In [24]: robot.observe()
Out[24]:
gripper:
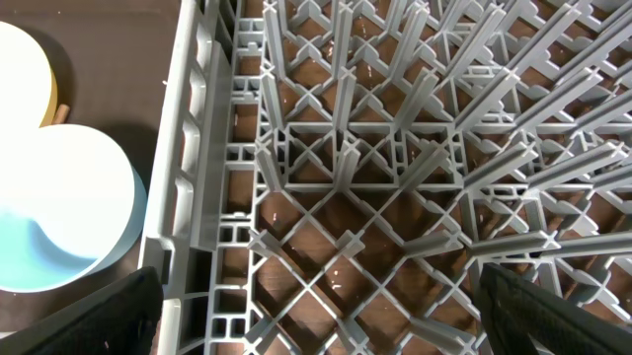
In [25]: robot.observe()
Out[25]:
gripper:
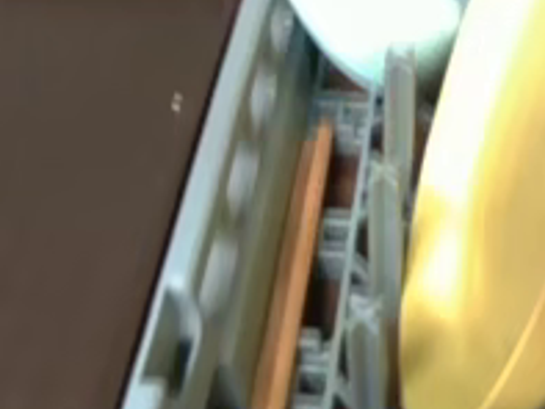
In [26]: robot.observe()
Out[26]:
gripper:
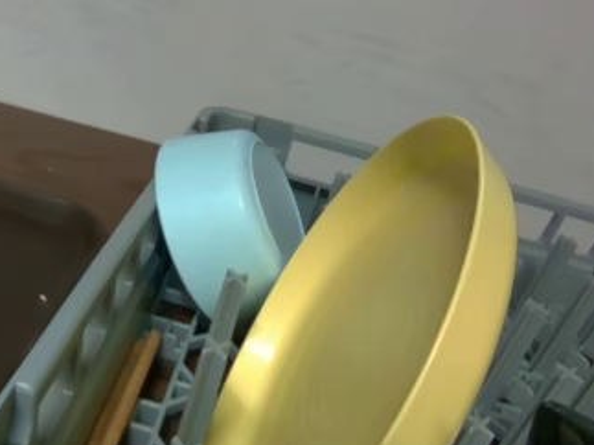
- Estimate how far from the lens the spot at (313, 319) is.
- approximately 29.6 centimetres
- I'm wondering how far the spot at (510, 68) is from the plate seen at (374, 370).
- approximately 42.5 centimetres
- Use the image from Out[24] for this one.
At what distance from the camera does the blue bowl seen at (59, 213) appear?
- approximately 26.4 centimetres
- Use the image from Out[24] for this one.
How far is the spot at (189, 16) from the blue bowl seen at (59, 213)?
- approximately 19.6 centimetres
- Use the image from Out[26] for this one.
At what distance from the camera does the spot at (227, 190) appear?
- approximately 30.7 centimetres
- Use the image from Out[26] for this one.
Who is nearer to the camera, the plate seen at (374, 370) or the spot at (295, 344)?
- the plate seen at (374, 370)
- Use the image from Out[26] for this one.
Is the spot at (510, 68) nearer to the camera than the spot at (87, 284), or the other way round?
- the spot at (87, 284)
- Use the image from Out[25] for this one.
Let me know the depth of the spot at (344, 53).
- approximately 35.4 centimetres
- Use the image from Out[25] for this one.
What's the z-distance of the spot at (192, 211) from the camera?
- approximately 28.0 centimetres
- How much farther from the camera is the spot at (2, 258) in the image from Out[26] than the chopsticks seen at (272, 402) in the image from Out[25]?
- 6.1 centimetres
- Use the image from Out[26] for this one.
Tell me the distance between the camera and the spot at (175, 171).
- approximately 31.3 centimetres
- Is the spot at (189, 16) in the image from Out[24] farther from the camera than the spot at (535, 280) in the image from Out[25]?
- nope
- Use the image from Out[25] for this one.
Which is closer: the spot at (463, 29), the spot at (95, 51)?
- the spot at (463, 29)
